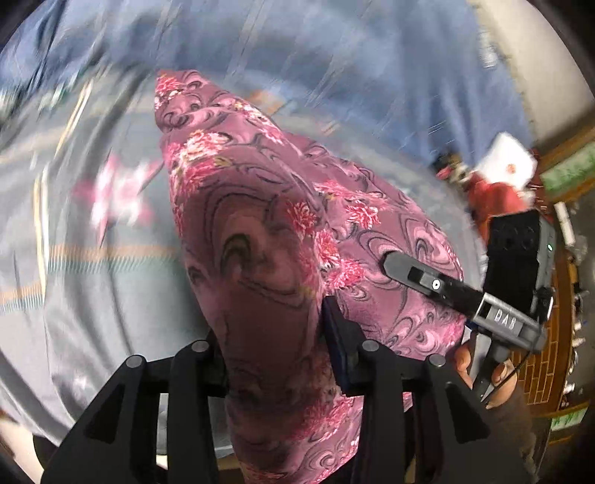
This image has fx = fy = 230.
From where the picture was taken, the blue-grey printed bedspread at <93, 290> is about 14 centimeters away.
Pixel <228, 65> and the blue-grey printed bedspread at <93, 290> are 34 centimeters apart.
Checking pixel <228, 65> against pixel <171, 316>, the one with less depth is pixel <171, 316>.
